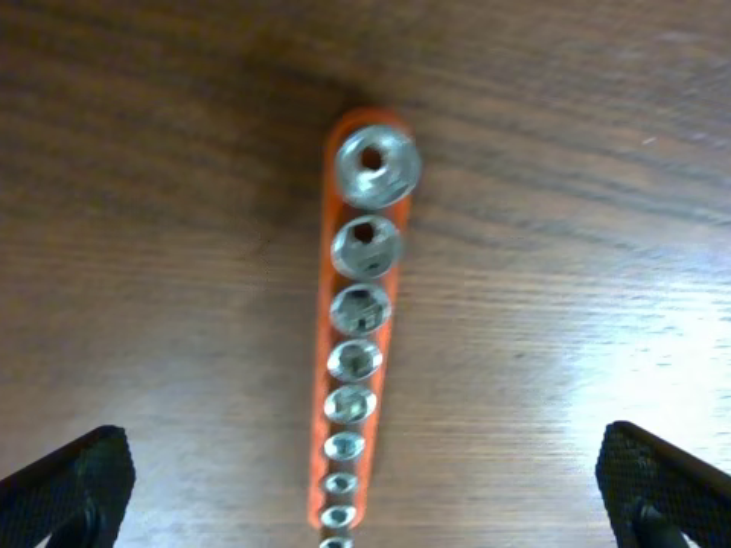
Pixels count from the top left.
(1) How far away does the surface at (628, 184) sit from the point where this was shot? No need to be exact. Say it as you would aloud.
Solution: Twelve centimetres
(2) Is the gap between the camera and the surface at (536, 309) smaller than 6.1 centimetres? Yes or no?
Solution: No
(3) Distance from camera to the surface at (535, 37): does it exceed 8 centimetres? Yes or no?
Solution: Yes
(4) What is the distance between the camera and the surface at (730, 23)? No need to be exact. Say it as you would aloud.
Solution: Eleven centimetres
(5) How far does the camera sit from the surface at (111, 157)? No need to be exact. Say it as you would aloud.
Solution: Eleven centimetres
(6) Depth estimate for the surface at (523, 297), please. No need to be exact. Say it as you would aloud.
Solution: Thirteen centimetres
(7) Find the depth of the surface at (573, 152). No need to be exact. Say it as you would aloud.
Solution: Twelve centimetres
